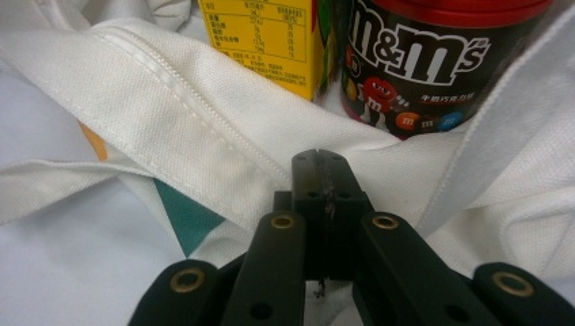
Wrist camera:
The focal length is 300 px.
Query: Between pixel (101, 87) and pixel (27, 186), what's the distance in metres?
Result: 0.058 metres
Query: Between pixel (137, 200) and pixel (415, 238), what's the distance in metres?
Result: 0.112 metres
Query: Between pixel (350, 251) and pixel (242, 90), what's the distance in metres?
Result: 0.068 metres
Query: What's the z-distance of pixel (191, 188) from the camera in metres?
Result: 0.093 metres
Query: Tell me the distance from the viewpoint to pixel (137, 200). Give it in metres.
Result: 0.127 metres
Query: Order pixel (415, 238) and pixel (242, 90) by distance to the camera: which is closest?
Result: pixel (415, 238)
